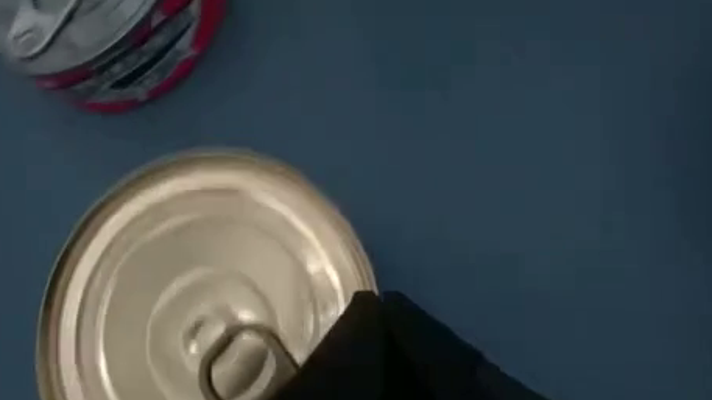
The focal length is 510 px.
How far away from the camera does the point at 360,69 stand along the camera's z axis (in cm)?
17.0

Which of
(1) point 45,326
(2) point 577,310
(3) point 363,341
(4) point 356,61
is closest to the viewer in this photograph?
(3) point 363,341

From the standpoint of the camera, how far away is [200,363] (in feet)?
0.391

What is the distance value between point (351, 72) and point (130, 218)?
0.087 meters

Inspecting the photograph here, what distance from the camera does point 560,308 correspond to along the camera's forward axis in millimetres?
142

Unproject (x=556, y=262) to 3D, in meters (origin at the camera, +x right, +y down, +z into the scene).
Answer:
(0.057, 0.018, 0.145)

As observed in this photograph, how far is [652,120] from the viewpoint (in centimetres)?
14.9

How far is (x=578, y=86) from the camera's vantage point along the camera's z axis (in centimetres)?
15.6

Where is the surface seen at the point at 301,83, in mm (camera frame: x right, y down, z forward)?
(-19, -40, 174)

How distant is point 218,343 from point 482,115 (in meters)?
0.102

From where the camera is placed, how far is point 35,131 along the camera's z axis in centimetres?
19.2

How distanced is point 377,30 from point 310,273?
0.306ft

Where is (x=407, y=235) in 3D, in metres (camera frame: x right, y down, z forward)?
(0.015, 0.011, 0.155)

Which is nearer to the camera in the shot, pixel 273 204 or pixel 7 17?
pixel 273 204

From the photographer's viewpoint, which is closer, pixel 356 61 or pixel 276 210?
pixel 276 210

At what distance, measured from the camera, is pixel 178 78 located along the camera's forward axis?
17.8 cm

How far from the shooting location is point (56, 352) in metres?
0.118

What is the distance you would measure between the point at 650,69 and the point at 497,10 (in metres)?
0.048

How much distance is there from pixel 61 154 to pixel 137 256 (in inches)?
3.62

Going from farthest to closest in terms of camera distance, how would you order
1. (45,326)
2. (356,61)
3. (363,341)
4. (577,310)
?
1. (356,61)
2. (577,310)
3. (45,326)
4. (363,341)

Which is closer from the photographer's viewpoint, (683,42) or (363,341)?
(363,341)

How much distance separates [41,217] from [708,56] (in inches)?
8.92

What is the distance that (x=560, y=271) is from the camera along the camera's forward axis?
145 millimetres
